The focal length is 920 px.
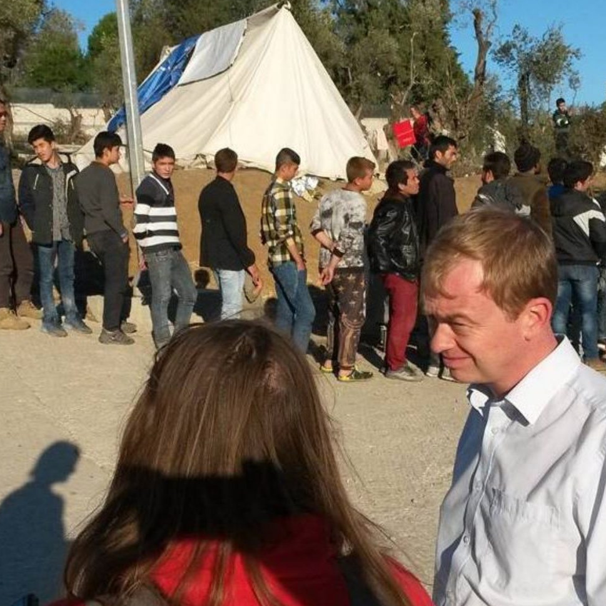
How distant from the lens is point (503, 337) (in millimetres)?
1978

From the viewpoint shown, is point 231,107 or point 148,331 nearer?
point 148,331

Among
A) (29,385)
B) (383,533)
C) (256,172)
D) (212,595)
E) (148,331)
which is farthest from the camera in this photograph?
(256,172)

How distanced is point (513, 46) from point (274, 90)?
11.0m

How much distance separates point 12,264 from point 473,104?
1711cm

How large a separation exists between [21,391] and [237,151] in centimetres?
1186

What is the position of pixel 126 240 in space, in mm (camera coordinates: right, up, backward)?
(-1580, 560, -8226)

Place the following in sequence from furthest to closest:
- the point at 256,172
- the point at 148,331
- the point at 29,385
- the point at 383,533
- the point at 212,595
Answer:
the point at 256,172 → the point at 148,331 → the point at 29,385 → the point at 383,533 → the point at 212,595

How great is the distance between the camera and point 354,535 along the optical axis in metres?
1.60

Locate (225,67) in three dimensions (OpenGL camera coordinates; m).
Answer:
(-1.60, 4.85, -18.96)

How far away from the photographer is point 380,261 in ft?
24.2

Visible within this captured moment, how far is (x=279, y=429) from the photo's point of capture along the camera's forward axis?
1.54m

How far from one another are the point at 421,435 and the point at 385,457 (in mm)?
537

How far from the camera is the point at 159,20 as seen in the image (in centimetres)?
3579

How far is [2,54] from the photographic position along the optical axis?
2948 cm

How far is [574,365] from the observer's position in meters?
1.93

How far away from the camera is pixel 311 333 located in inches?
369

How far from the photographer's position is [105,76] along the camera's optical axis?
3553 centimetres

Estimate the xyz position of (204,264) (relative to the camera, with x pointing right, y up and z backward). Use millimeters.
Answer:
(-841, 325, -7820)

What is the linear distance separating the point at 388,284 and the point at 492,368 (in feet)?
17.9

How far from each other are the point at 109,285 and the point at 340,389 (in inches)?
92.2

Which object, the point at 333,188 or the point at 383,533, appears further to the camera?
the point at 333,188
